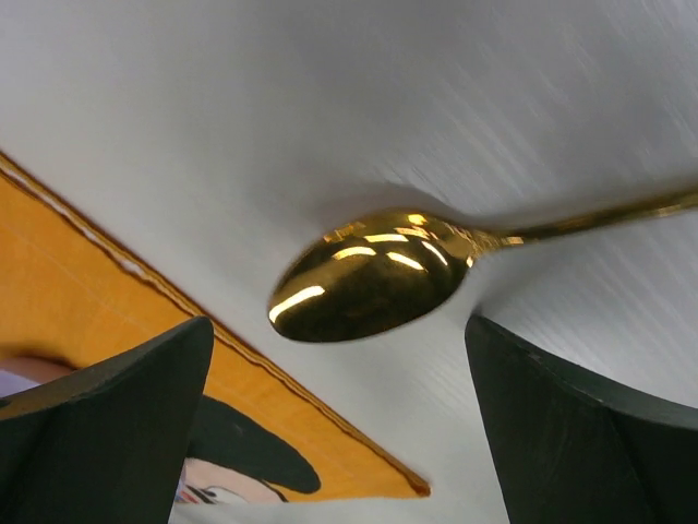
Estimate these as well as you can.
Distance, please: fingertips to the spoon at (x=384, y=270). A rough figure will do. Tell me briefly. About 34 millimetres straight-line.
